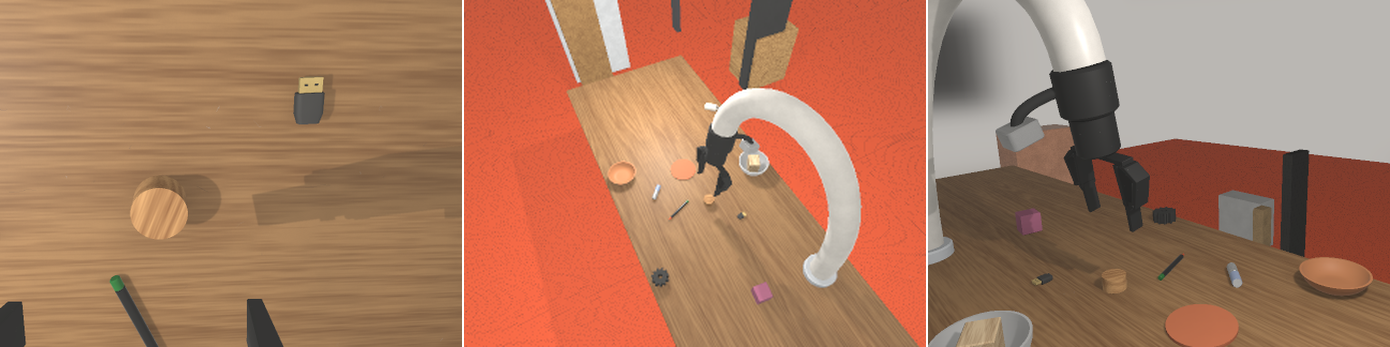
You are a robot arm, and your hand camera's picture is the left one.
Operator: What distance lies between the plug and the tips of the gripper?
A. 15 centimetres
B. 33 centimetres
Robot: A.
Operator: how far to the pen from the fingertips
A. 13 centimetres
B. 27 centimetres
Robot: A.
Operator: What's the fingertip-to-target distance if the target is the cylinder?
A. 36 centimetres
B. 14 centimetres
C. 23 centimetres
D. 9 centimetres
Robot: D.
